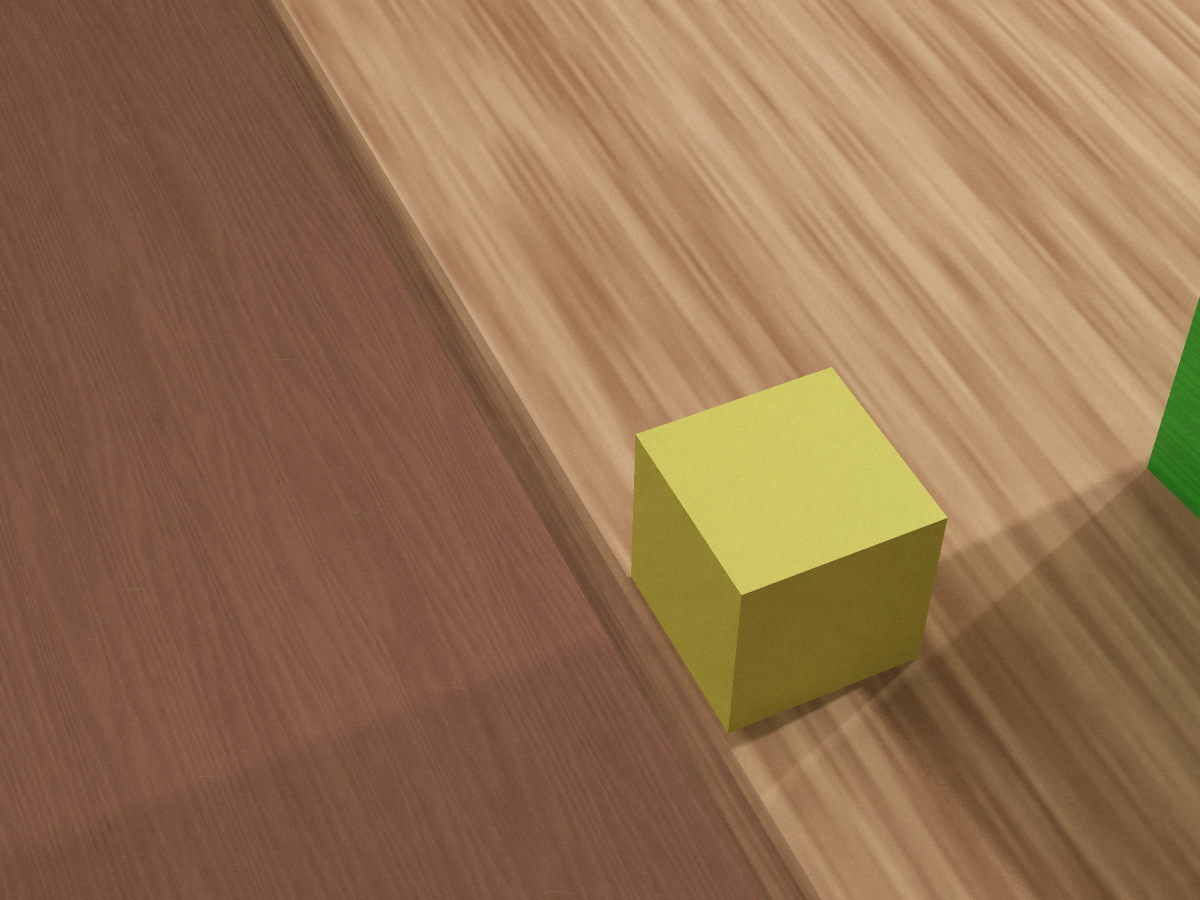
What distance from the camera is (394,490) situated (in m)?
1.66

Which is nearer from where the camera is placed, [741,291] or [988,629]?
[988,629]

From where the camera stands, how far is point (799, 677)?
1.444ft

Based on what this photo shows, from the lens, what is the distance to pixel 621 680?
1532 mm

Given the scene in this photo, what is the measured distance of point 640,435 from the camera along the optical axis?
17.19 inches

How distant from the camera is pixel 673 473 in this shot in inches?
16.91

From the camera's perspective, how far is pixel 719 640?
0.43 m

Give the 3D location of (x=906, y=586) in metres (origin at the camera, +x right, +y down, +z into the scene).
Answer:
(0.064, 0.029, 0.434)

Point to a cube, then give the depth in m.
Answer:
(783, 546), 0.416 m

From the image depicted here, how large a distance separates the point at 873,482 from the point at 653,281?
0.13 meters

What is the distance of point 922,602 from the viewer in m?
0.44

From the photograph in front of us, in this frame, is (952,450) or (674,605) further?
(952,450)

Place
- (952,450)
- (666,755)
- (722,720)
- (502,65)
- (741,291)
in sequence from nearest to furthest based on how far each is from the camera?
1. (722,720)
2. (952,450)
3. (741,291)
4. (502,65)
5. (666,755)

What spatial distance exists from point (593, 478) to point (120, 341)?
134.3cm

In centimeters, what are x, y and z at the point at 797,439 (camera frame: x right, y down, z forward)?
(4.2, -0.2, 43.6)

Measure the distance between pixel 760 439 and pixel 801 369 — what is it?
0.09 meters

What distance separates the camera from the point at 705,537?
0.42 m

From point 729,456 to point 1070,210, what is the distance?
0.572 ft
